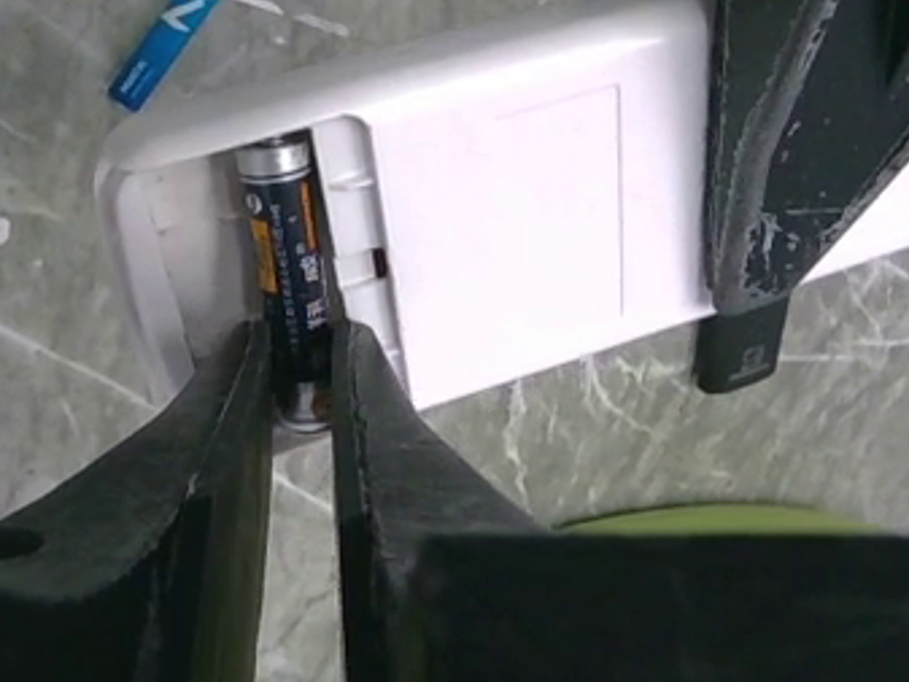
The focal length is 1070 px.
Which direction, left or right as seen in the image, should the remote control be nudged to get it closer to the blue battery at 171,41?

left

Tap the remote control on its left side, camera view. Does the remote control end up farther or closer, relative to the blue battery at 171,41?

farther

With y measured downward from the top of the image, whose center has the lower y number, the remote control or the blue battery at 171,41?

the blue battery

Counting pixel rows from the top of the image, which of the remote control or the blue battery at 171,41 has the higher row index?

the remote control

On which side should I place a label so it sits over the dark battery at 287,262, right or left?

left

